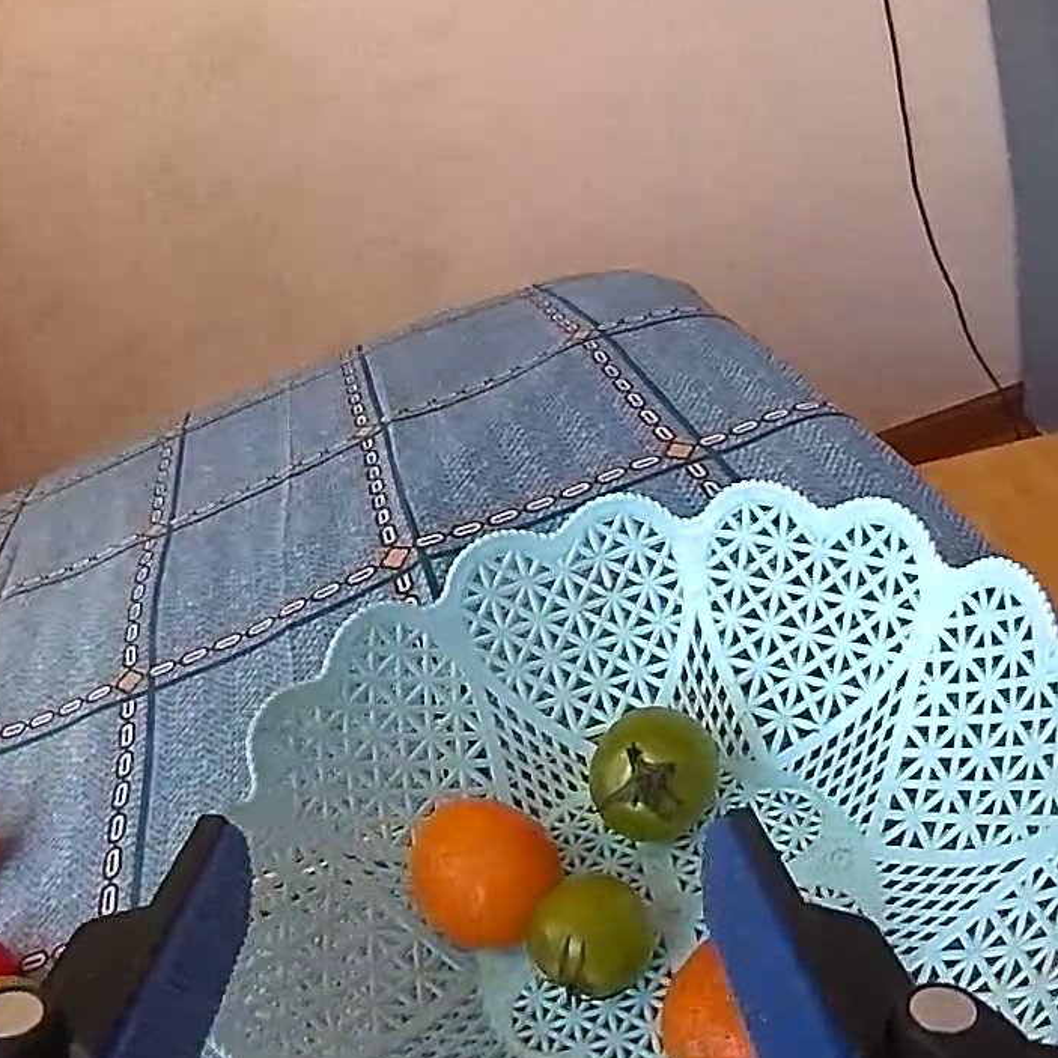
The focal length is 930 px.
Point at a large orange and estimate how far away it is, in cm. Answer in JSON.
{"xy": [480, 864], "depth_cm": 21.4}
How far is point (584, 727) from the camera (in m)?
0.266
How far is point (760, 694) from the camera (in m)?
0.250
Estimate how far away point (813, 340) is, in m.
1.329
